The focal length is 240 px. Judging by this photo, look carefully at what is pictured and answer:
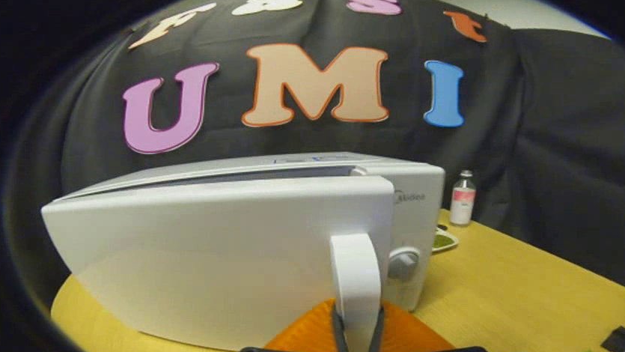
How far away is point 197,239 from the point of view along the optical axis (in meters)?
0.126

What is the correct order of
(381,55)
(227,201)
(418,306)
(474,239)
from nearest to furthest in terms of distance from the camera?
(227,201) < (418,306) < (474,239) < (381,55)

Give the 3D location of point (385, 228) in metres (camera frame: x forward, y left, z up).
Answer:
(0.124, -0.040, -0.033)

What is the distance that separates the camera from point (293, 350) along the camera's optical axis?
0.239 feet

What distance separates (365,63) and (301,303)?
0.622 m

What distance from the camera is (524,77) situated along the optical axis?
0.573 m

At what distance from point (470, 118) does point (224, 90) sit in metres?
0.715

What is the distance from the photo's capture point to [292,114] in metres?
0.561

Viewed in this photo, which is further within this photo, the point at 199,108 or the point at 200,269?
the point at 199,108

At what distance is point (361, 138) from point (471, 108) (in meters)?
0.409

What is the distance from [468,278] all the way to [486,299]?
0.064m

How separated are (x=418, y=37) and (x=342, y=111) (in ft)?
1.189

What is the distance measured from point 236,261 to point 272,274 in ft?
0.076

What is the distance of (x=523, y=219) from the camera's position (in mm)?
607

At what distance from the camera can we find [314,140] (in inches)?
22.92

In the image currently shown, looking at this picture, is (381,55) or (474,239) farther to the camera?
(381,55)

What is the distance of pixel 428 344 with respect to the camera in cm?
6.7

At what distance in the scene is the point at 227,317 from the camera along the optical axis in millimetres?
142

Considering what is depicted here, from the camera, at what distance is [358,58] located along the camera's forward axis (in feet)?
1.817

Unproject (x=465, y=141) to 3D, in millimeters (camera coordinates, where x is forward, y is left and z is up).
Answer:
(632, -467, 141)

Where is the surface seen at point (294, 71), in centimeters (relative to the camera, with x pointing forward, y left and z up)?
(54.0, 5.6, 29.3)

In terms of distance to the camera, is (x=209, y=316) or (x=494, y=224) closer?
(x=209, y=316)

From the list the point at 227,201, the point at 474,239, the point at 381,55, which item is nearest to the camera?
the point at 227,201
